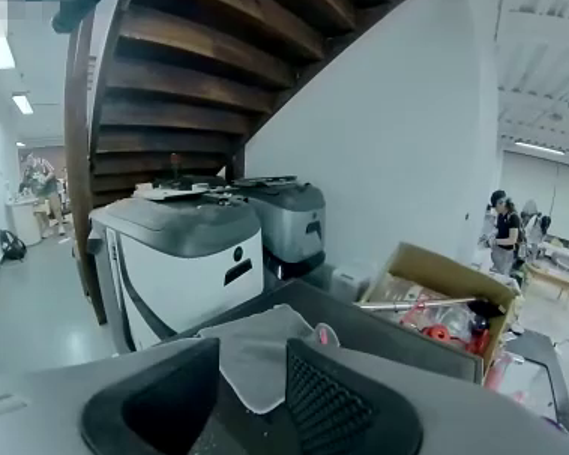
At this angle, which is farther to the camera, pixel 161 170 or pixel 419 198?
pixel 161 170

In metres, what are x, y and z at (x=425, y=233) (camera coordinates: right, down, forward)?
(0.852, 0.033, 1.285)

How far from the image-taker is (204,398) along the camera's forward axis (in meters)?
0.087

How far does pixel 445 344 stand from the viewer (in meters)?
0.479

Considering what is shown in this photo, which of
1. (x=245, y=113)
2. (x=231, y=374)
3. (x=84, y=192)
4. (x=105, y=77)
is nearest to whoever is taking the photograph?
(x=231, y=374)

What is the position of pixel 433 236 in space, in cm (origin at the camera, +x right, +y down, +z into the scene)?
(89.2, 5.0, 126.4)

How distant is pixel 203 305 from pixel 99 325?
1509mm

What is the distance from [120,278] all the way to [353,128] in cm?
148.0

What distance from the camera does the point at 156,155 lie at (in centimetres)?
164.7

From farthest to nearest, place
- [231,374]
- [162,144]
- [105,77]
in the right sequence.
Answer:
[162,144]
[105,77]
[231,374]

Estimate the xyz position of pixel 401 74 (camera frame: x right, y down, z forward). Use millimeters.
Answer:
(701, -877, 1125)

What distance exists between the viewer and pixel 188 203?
0.725 meters

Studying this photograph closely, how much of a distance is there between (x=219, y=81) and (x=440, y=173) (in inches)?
55.58

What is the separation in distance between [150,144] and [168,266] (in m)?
1.266

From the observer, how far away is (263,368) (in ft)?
1.296

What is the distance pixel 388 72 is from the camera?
3.812 ft

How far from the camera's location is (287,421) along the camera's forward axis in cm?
30.2

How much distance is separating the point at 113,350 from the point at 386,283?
1768mm

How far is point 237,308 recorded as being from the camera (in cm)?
58.0

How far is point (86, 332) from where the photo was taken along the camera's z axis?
49.64 inches

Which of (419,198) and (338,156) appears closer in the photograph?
(419,198)

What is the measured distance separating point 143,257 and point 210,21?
1121mm

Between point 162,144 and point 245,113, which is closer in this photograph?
point 162,144
